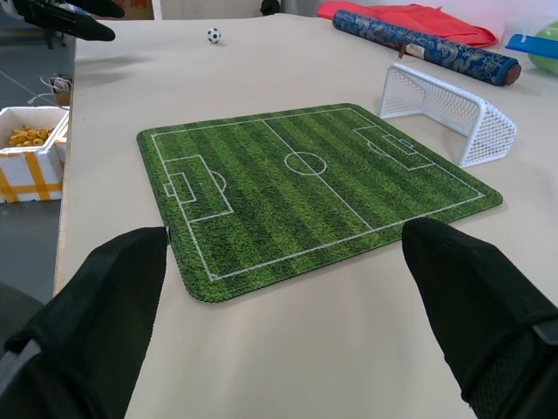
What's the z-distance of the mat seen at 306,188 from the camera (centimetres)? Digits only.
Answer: 24.2
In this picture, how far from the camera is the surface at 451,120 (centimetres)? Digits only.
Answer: 34.1
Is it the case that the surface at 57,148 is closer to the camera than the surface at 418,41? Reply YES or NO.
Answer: NO
